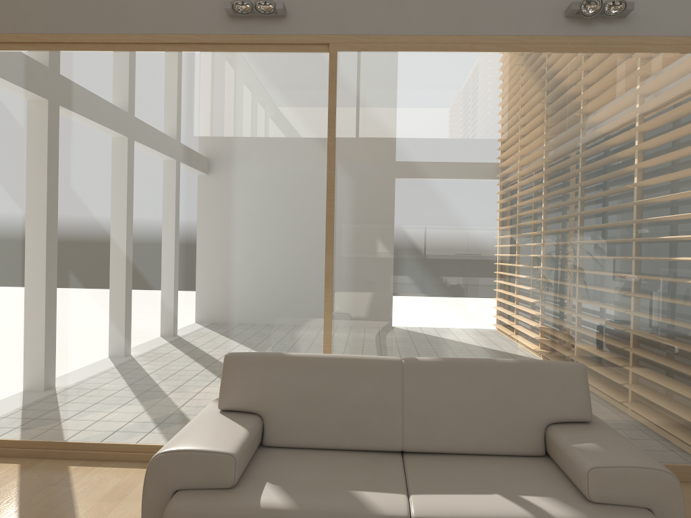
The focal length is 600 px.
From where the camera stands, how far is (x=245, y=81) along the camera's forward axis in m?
3.76

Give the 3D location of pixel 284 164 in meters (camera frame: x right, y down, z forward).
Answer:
(-0.38, -0.60, 3.76)

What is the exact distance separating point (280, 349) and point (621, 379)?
210 cm

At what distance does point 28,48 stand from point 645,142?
390 cm

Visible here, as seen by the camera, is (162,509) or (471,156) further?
(471,156)

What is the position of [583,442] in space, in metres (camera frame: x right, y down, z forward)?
(1.00, 0.77, 2.52)

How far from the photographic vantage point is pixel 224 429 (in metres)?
2.59

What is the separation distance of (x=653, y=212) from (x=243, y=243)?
8.27ft

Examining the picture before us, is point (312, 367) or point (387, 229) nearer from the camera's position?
point (312, 367)

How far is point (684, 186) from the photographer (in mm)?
3624

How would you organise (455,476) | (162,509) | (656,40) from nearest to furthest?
(162,509) < (455,476) < (656,40)

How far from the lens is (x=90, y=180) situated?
381 cm

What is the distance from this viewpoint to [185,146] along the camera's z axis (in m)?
3.78

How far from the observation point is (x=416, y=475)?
252 centimetres

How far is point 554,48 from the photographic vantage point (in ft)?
12.0

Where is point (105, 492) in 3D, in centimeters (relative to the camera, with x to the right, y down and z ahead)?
(-132, 129, 330)

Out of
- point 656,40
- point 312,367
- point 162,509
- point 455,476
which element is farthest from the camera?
point 656,40

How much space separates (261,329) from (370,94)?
162 cm

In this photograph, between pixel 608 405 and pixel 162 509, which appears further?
pixel 608 405

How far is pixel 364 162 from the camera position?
371 cm

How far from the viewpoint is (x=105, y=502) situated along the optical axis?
3174 mm

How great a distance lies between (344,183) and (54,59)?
2018 millimetres

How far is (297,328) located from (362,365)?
94 cm
